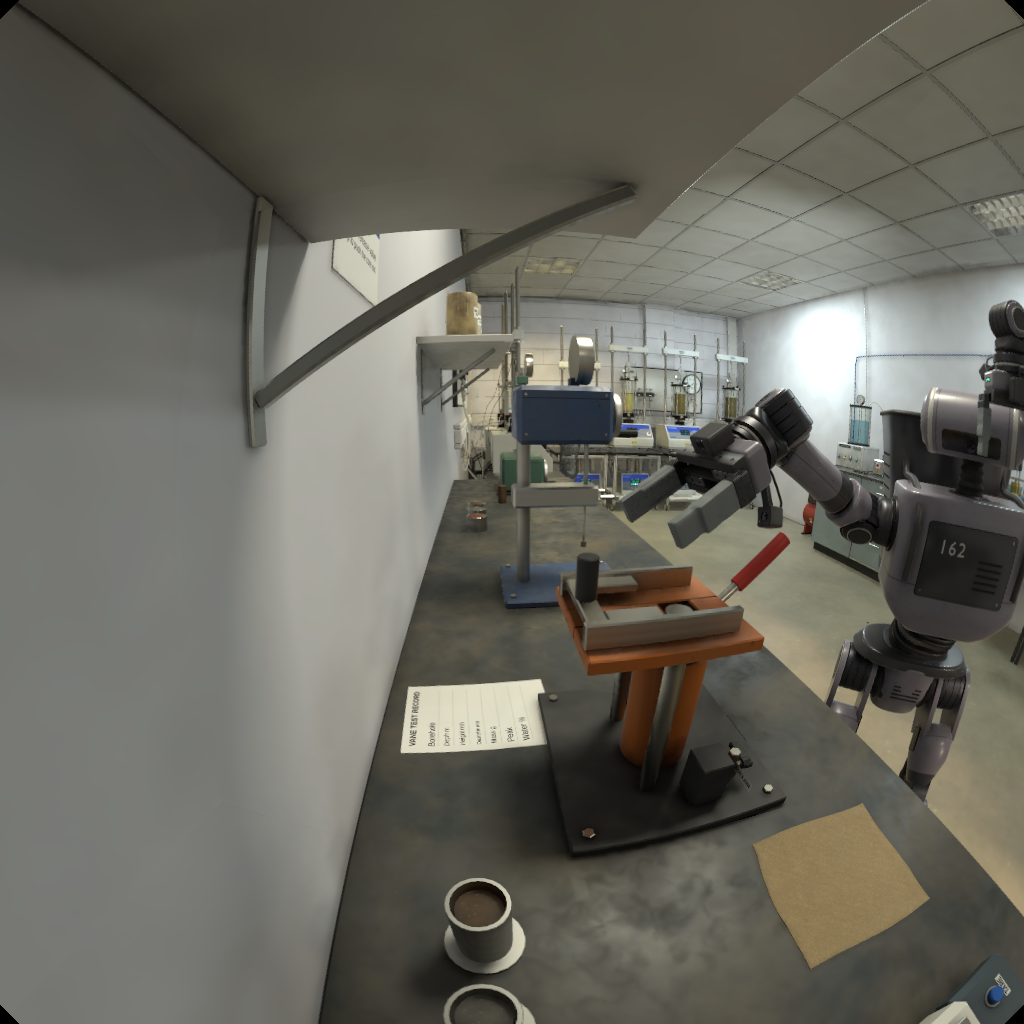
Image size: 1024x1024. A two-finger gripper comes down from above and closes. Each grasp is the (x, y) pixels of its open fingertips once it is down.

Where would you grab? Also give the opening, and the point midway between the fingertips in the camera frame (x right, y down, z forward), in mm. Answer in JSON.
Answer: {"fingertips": [[435, 928], [526, 917]], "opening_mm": 69, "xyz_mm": [-23, 306, 213]}

